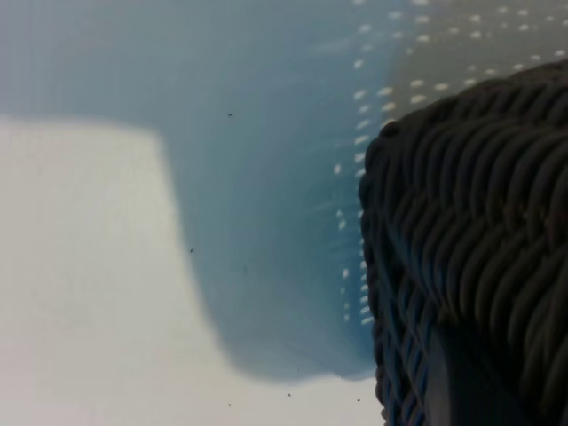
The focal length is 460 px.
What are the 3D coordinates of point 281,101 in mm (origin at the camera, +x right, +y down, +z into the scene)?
(-2, -29, 131)

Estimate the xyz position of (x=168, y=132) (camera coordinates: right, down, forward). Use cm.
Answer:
(-3.2, -1.8, 12.1)

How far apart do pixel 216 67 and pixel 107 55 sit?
2.6cm

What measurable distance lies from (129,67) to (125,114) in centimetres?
1.2

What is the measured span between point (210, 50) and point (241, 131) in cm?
2.4

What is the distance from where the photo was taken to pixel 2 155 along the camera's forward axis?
0.353 ft

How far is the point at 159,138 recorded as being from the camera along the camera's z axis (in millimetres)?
121

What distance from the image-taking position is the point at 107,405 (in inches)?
6.06

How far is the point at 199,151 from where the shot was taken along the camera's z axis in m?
0.127

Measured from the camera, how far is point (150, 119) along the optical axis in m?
0.118

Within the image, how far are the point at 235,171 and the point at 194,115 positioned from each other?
0.021 metres

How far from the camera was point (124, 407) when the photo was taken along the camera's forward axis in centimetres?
15.7

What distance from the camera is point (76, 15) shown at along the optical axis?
10.2 cm

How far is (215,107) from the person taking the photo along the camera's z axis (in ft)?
0.406
